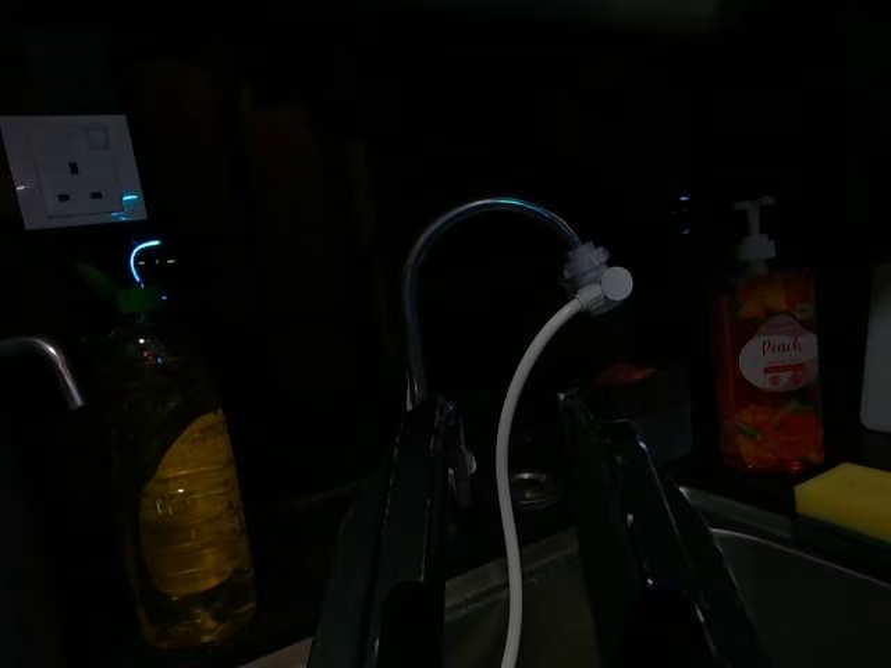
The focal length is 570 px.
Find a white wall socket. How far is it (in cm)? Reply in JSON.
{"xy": [73, 163], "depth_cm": 40.8}
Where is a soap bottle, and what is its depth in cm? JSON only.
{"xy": [766, 316], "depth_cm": 54.9}
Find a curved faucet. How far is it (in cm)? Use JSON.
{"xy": [554, 223], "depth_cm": 46.5}
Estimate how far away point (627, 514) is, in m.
0.073
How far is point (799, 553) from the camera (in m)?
0.478
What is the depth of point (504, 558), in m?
0.496
